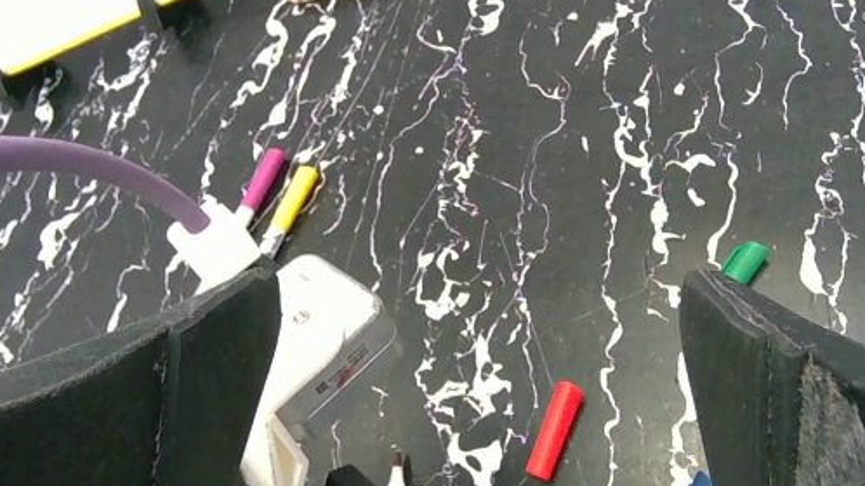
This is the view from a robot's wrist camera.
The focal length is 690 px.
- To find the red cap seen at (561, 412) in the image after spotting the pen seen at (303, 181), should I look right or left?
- right
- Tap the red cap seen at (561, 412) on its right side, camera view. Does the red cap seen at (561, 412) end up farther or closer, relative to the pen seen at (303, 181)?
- closer
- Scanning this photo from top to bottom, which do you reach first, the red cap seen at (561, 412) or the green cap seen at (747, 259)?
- the green cap
